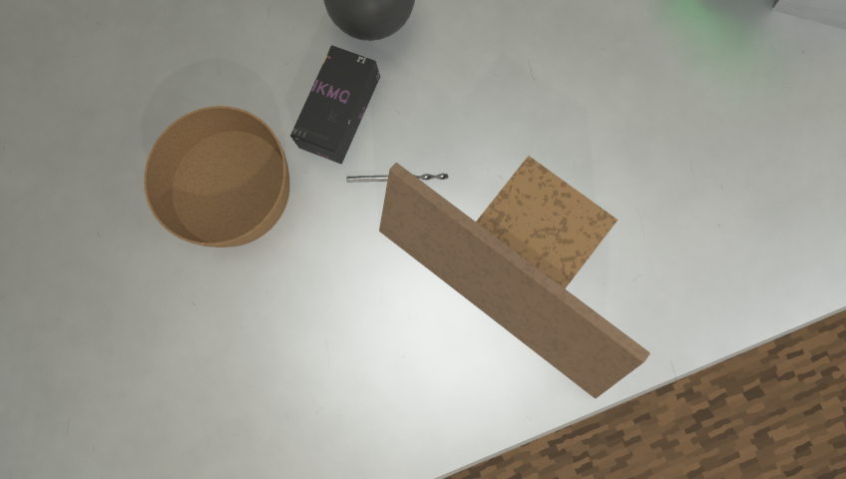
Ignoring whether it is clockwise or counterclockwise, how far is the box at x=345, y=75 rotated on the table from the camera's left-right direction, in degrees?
68°.
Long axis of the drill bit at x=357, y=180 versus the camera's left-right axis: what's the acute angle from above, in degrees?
1°.
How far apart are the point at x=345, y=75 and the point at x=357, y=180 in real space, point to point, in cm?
6.4 cm.
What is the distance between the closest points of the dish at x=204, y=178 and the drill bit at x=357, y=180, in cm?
3.5 cm.
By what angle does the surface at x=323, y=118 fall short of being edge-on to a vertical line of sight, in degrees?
90°.
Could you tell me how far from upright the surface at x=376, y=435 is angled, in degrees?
90°.
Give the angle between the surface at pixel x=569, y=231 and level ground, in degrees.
0°.
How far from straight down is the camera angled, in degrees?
12°.
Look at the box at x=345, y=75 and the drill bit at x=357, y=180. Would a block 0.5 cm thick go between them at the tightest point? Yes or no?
Yes.
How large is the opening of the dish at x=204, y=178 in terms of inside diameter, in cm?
8.3 cm.
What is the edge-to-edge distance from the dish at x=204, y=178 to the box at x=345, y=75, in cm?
0.7 cm.
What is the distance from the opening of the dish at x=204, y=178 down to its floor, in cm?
2.9 cm.
